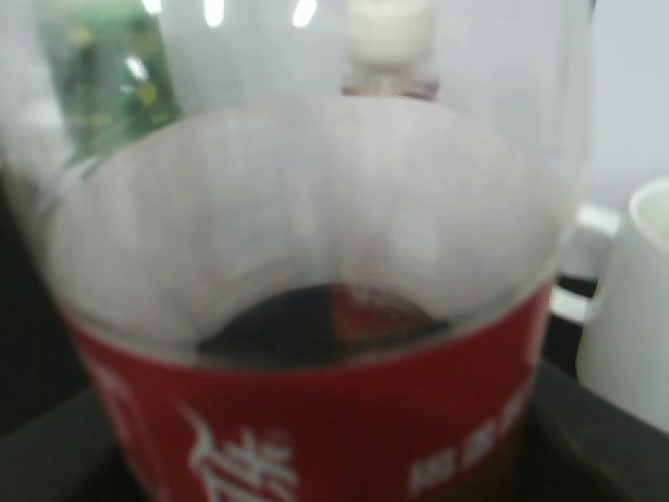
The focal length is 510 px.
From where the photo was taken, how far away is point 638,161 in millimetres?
294
